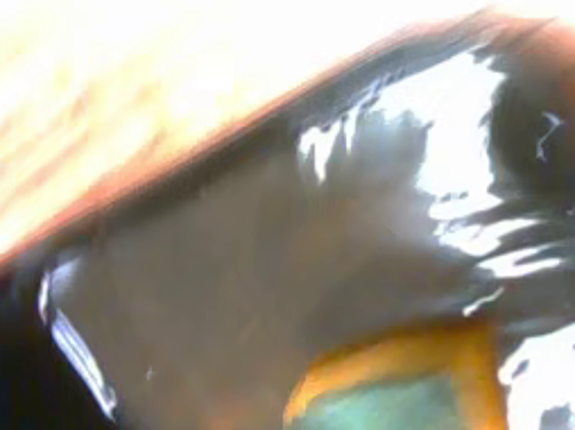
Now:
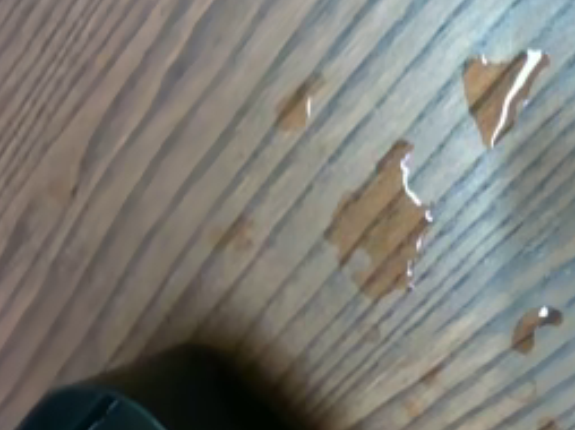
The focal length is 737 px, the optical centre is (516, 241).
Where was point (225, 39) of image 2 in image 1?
out of view
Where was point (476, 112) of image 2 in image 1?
out of view
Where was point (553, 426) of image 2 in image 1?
out of view
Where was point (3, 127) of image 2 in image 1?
out of view
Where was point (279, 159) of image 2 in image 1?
out of view
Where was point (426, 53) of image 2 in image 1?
out of view
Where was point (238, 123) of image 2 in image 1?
out of view
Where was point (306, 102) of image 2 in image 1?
out of view
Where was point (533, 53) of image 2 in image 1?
out of view
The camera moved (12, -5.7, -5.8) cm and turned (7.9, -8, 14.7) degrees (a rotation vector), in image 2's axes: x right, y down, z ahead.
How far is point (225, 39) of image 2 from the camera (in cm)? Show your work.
Match in image 1: out of view, so can't triangulate
Estimated depth ≈ 20.4 cm
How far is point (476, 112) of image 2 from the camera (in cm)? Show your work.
Match in image 1: out of view, so can't triangulate
Estimated depth ≈ 19.6 cm
